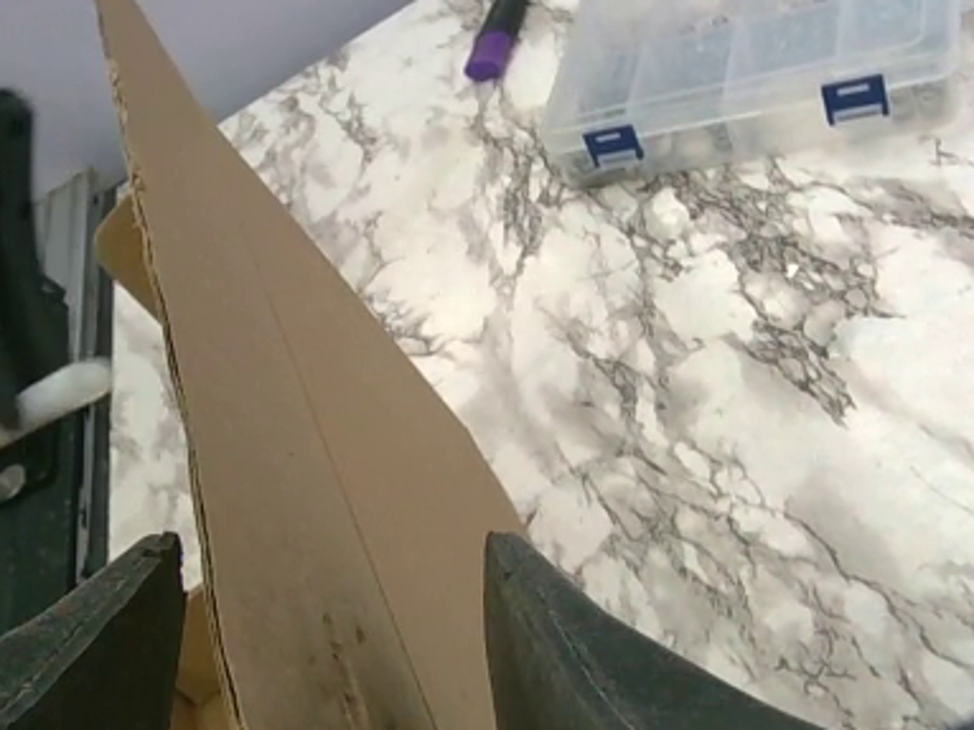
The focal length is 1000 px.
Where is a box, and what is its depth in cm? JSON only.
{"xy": [809, 36], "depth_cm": 48.7}
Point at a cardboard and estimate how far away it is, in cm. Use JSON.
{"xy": [347, 499], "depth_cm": 16.9}
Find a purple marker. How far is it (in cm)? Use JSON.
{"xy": [494, 44], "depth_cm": 68.4}
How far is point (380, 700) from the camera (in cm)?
12.5
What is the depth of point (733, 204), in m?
0.505
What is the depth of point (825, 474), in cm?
39.5
